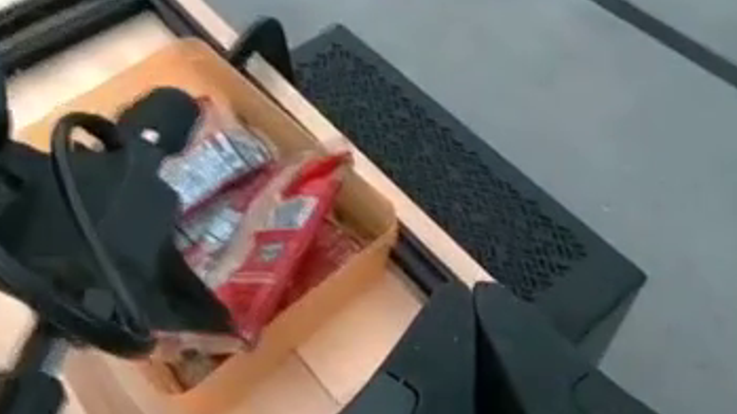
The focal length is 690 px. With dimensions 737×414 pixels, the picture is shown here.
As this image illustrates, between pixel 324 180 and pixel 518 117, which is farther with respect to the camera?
pixel 518 117

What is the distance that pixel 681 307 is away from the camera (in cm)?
137.9

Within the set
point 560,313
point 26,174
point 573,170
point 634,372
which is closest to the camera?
point 26,174

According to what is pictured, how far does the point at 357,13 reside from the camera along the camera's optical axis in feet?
6.369

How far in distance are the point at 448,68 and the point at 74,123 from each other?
1.588 m

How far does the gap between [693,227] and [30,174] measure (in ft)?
4.872

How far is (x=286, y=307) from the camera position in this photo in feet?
1.495

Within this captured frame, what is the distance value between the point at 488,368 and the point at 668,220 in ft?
5.155

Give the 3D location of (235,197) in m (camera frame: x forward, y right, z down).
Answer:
(0.520, -0.100, -0.007)

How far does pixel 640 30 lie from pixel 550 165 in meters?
0.590

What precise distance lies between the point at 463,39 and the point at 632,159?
0.571 meters

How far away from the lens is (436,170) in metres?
0.918

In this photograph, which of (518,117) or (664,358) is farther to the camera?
(518,117)

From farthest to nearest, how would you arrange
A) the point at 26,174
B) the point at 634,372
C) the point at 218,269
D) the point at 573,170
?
the point at 573,170 > the point at 634,372 > the point at 218,269 > the point at 26,174

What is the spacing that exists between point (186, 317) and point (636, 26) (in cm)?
185.4

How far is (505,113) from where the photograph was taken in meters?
1.706

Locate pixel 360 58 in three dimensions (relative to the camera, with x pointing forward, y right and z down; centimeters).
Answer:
(105.8, -1.3, -23.1)

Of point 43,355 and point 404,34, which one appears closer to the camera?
point 43,355

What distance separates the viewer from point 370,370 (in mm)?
474

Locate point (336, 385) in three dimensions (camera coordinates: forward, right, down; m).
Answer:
(0.469, -0.021, 0.121)

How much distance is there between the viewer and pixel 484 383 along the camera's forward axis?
0.082 metres

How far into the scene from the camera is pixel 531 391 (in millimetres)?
70

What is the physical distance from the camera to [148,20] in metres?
0.662
